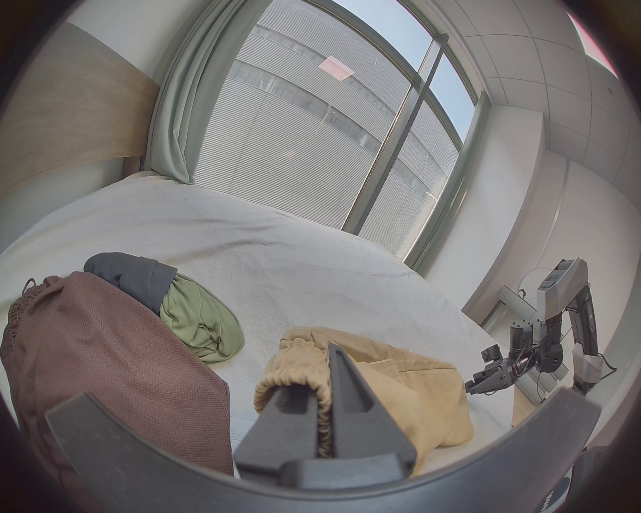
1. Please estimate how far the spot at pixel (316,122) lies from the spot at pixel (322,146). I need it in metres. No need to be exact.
0.18
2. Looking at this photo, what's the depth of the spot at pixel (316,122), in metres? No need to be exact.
1.04
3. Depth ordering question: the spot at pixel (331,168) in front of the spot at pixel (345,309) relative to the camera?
No
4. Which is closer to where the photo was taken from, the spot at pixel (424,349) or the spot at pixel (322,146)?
spot at pixel (424,349)
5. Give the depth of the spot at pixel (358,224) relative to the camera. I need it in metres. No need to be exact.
1.49
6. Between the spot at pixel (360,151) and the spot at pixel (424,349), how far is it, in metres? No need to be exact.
1.45
